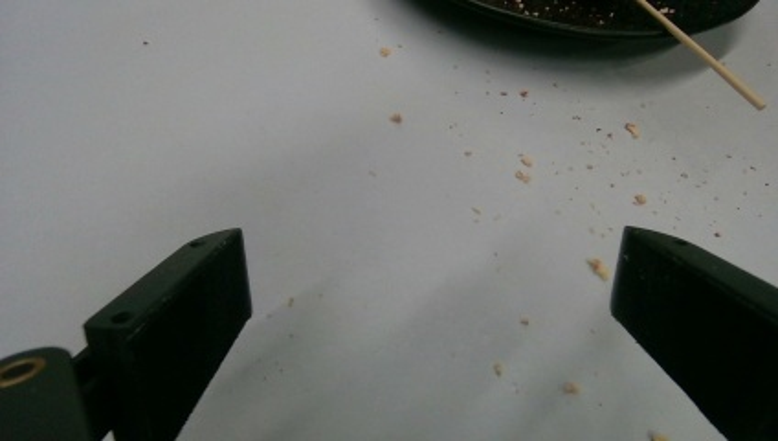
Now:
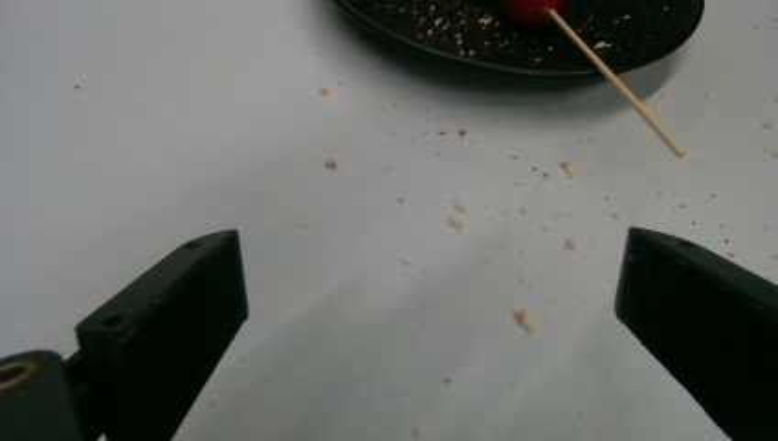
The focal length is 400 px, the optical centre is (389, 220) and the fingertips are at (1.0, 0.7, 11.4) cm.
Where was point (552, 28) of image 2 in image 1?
out of view
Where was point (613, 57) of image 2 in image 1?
[679, 21]
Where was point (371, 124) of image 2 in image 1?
[433, 83]
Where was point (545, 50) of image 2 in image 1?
[607, 15]
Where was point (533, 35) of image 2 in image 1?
[592, 3]
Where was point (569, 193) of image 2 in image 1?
[636, 153]
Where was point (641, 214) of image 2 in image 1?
[710, 174]
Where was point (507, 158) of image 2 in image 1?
[570, 119]
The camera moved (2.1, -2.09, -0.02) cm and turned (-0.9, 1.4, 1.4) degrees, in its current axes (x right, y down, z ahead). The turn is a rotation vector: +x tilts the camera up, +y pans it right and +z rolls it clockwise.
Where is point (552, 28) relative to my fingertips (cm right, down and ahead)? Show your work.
In image 1: out of view, so can't triangulate
Depth ~ 19.8 cm
Right of the camera ~ 8.2 cm
Down from the camera ~ -9.6 cm
From the fingertips = (right, down, depth) - fingertips = (8.2, -9.6, 19.8) - (1.0, 0.7, 11.4) = (7.2, -10.3, 8.4) cm
Is that point where the fingertips would close? no
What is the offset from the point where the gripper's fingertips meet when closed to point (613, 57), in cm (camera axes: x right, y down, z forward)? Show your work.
In image 1: (679, 21)
Lens distortion: small
Without the rotation = (679, 21) rotated by (0.9, -1.4, -1.4) degrees = (662, 10)
Shift in x = 662 - 613 = 49 px
Pixels from centre = 662 - 389 = 273 px
Depth = (focal length * move right - pixels from centre * move ahead) / shift = (400 * 2.1 - 273 * (-0.02)) / 49 = (840 - (-5.46)) / 49 = 845.46 / 49 = 17.3 cm
Right of the camera ~ 9.9 cm
Down from the camera ~ -7.1 cm
From the fingertips = (right, down, depth) - fingertips = (9.9, -7.1, 17.3) - (1.0, 0.7, 11.4) = (8.9, -7.8, 5.9) cm
Is that point where the fingertips would close? no
